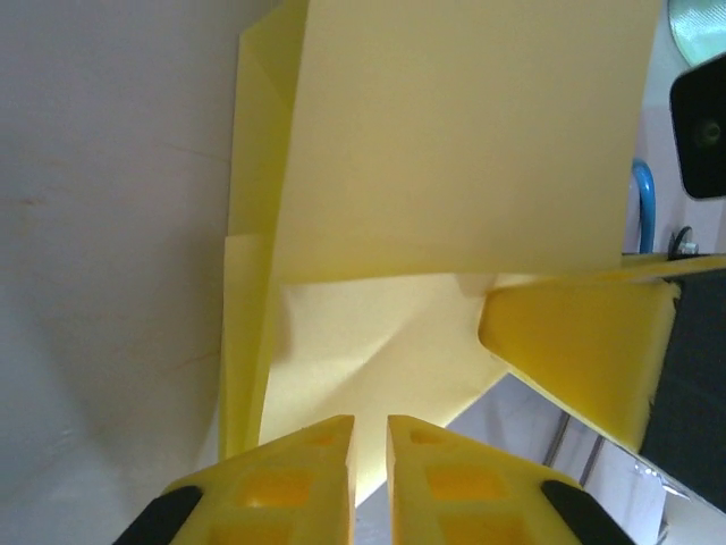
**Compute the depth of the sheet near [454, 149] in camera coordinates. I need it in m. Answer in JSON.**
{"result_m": 0.101}

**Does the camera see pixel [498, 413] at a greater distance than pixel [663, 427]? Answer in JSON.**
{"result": true}

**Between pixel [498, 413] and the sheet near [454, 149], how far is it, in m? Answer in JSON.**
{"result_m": 0.154}

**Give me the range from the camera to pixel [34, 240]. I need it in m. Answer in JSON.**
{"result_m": 0.080}

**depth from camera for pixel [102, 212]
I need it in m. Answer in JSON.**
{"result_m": 0.087}

